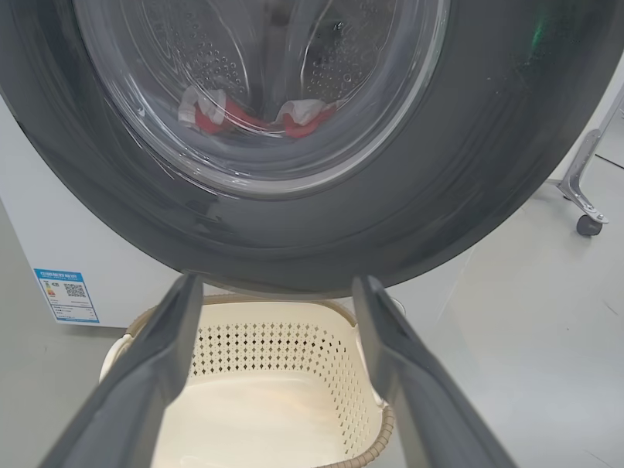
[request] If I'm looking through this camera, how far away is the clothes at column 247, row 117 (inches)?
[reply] 18.2
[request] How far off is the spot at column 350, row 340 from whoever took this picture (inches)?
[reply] 18.7
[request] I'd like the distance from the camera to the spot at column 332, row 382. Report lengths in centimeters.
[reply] 52.1
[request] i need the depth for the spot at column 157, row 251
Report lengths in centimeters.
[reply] 39.0
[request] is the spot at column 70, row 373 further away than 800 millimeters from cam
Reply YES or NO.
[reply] NO
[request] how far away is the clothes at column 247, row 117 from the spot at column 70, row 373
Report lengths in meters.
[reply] 0.439
